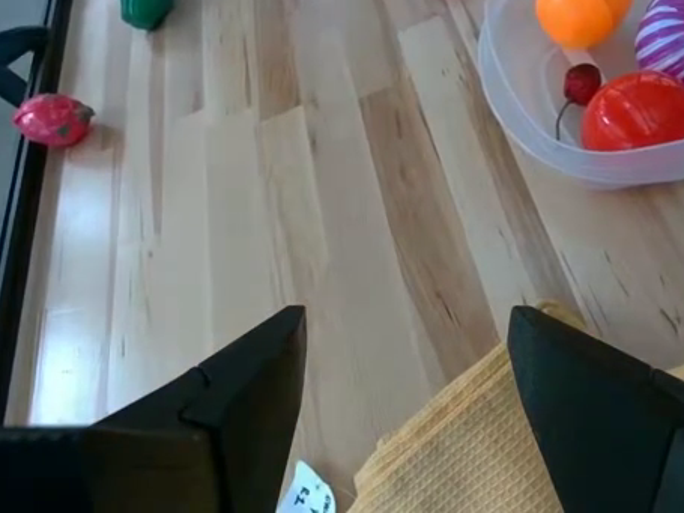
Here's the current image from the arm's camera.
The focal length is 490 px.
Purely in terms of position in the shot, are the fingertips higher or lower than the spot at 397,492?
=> higher
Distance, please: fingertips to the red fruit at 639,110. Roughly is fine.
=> 20 cm
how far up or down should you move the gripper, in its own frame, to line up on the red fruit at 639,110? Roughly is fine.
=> up: 4 cm
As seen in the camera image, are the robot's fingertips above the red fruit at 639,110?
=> no
